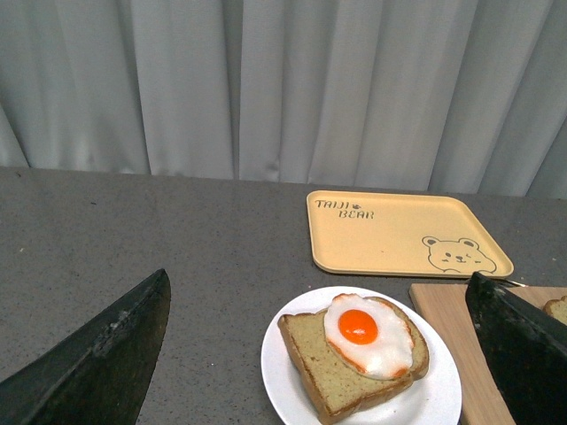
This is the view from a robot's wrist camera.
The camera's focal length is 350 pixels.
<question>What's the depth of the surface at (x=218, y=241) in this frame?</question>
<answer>Around 56.4 cm.</answer>
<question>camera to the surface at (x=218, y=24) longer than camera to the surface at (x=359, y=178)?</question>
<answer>No.</answer>
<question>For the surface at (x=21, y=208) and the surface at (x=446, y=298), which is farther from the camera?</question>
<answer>The surface at (x=21, y=208).</answer>
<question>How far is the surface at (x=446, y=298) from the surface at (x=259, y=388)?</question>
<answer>Around 27.5 cm.</answer>
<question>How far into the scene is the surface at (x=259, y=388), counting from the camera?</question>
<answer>Around 36.0 cm.</answer>
